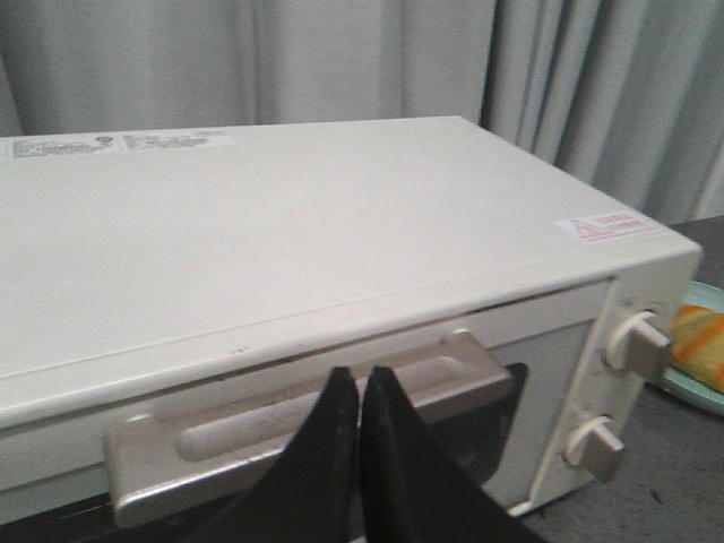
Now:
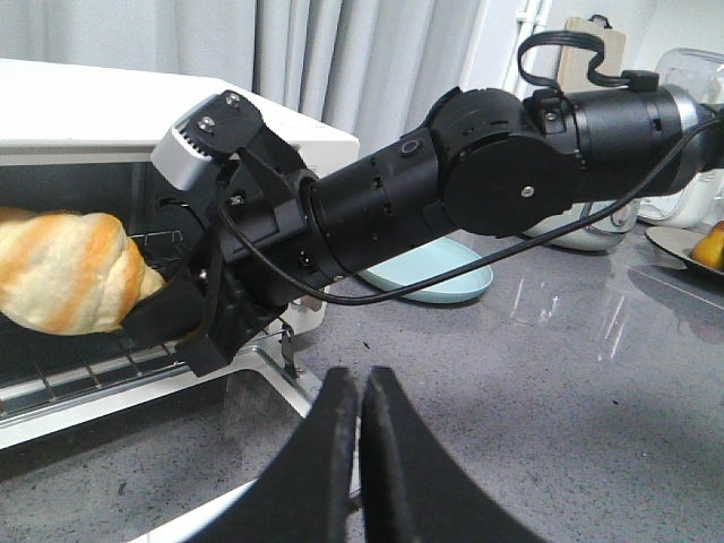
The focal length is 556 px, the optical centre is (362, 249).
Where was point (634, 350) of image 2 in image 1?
out of view
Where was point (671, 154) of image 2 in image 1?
moved
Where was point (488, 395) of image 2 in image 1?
out of view
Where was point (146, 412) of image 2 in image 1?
out of view
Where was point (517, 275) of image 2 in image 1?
out of view
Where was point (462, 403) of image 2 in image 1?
out of view
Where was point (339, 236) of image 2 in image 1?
moved
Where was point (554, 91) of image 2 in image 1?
moved
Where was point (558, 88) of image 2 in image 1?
moved
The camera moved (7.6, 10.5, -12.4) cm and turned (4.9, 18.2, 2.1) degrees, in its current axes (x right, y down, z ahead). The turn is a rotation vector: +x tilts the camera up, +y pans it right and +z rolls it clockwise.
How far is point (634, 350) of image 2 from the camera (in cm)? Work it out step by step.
In image 1: out of view, so can't triangulate
Estimated depth ≈ 62.2 cm
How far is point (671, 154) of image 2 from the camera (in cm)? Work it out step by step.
In image 1: it moved, so can't triangulate
Estimated depth ≈ 25.0 cm
